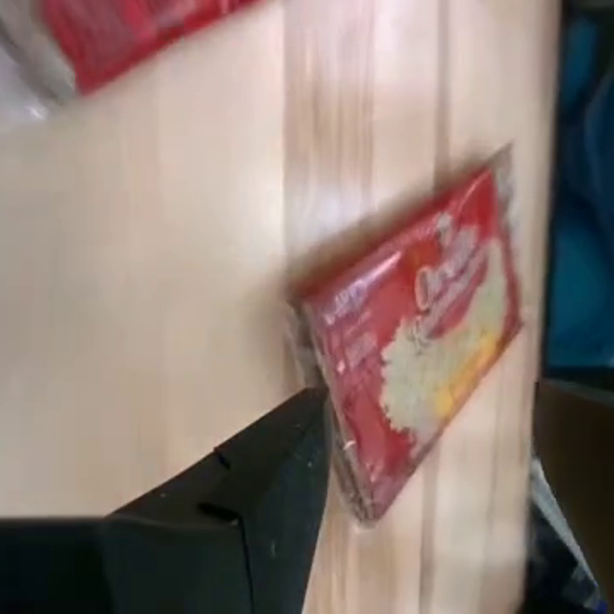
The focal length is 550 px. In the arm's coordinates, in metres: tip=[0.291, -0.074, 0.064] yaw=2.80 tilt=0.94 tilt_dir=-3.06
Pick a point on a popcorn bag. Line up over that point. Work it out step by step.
Popcorn bag: pixel (411, 323)
Where the gripper would land: (222, 379)
Error right in the image ≈ 0.082 m
Error up in the image ≈ 0.013 m
Image right, in the arm's axes = (cos(yaw), sin(yaw)) = (cos(2.80), sin(2.80)) = (-0.942, 0.335)
Image up, in the arm's axes = (-sin(yaw), cos(yaw)) = (-0.335, -0.942)
Move = error right · image right + error up · image up = 0.082 · (-0.942, 0.335) + 0.013 · (-0.335, -0.942) = (-0.082, 0.015) m
Goal = tip + move = (0.291, -0.074) + (-0.082, 0.015) = (0.209, -0.059) m
Length of the move = √((-0.082)² + 0.015²) = 0.083 m
Lined up before the move (within 0.02 m)? 0.083 ≥ 0.02, so no
